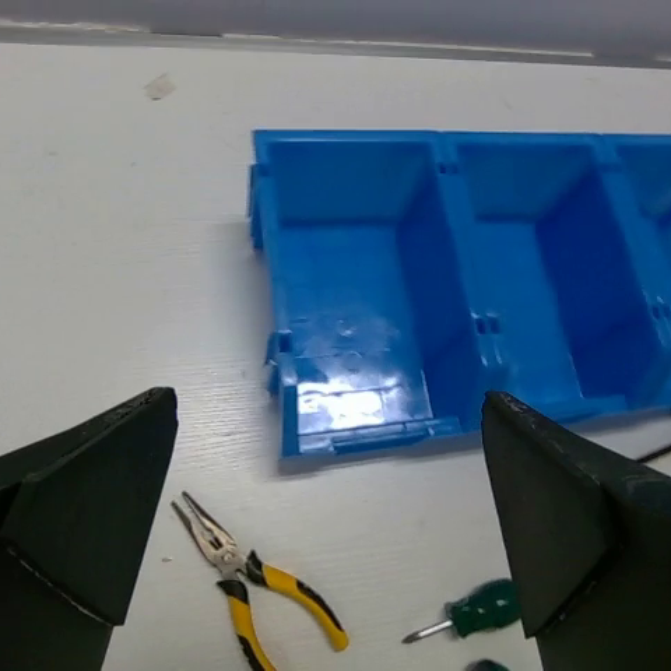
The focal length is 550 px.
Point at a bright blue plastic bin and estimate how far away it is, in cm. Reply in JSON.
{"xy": [590, 276], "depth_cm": 49.3}
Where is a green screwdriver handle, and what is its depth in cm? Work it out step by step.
Pixel: (491, 607)
Endpoints: (476, 589), (491, 627)
Size in the image = √((491 − 476)² + (627 − 589)²) = 41 px
Actual size ≈ 2.9 cm
Depth = focal length × actual size / size in the image = 550 × 2.9 / 41 = 38.9 cm
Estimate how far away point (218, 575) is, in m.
0.407
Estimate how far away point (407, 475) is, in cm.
45.9
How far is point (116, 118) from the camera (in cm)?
51.8
